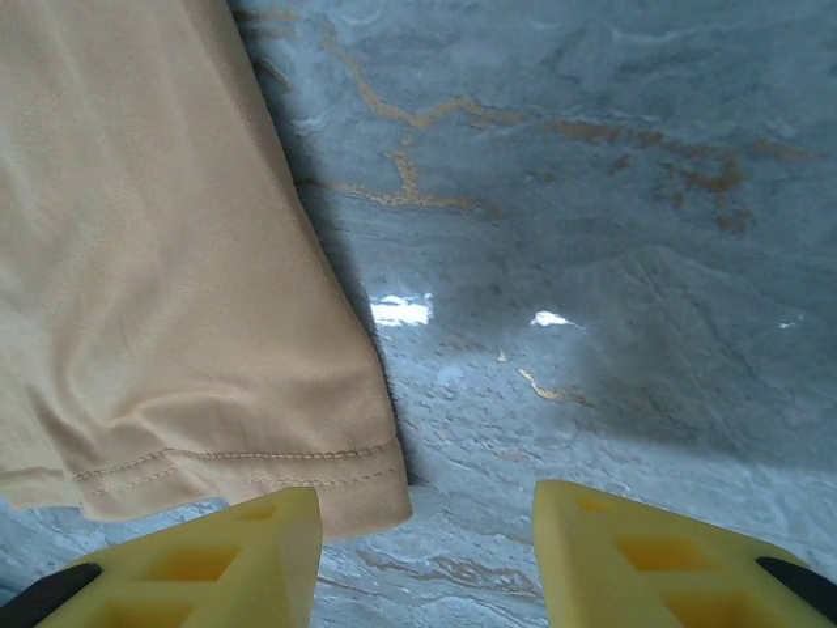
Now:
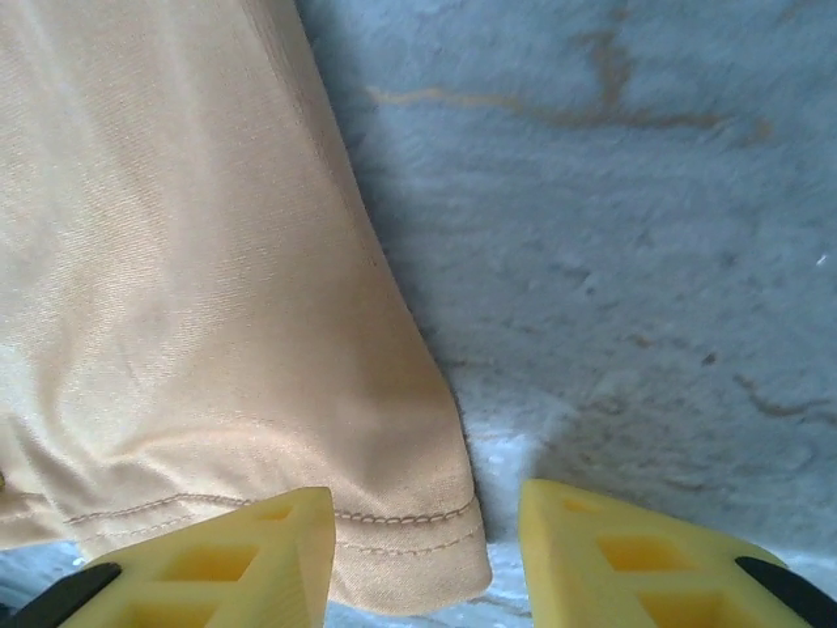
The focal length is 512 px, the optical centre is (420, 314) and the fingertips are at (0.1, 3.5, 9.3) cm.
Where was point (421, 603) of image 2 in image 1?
[349, 529]
